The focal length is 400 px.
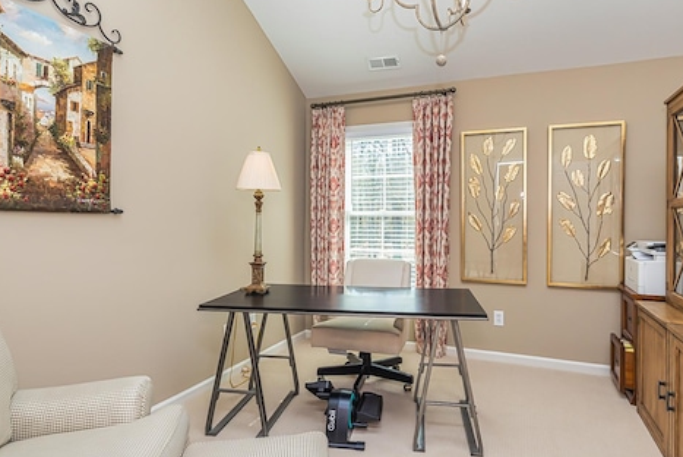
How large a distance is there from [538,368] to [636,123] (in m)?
2.15

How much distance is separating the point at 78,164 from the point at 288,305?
1304mm

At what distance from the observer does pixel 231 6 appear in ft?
10.5

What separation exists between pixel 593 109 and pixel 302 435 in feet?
10.8

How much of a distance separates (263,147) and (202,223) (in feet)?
3.30

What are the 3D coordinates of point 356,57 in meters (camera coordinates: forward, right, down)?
(3.64, 0.15, -1.54)

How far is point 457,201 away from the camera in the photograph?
3.68 m

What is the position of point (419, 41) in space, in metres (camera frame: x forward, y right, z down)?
(3.36, 0.67, -1.57)

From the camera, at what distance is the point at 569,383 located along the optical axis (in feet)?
9.67

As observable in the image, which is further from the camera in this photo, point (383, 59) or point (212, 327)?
point (383, 59)

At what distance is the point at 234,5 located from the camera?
10.6 feet

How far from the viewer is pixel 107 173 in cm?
229

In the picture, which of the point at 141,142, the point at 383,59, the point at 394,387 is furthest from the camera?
the point at 383,59

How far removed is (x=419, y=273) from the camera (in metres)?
3.76

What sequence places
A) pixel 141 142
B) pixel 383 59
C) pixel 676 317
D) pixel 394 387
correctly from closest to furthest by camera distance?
1. pixel 676 317
2. pixel 141 142
3. pixel 394 387
4. pixel 383 59

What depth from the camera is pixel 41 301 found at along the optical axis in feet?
6.59

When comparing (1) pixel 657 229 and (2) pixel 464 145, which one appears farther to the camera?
(2) pixel 464 145

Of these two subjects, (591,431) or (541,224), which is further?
(541,224)

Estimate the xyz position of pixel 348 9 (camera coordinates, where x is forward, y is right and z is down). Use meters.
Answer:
(3.19, 0.07, -1.72)

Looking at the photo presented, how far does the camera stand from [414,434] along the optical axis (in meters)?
2.26

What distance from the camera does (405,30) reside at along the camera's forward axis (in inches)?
129

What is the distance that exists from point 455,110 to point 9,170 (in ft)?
10.6

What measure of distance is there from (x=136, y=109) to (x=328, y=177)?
2.00 metres
